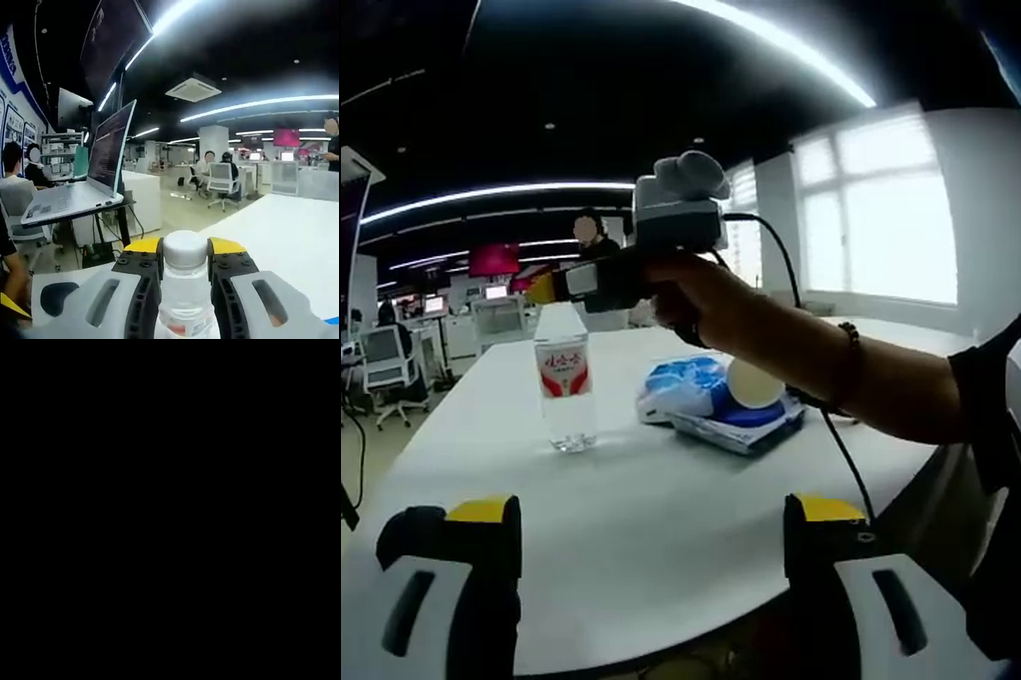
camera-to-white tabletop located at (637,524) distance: 186 millimeters
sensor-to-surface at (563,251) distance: 5405 millimeters
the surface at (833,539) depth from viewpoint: 68 millimeters
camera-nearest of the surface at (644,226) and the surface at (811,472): The surface at (644,226)
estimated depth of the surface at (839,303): 2575 millimeters
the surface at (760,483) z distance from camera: 232 millimeters
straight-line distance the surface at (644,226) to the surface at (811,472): 254 millimeters
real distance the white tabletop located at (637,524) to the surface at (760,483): 111 millimeters
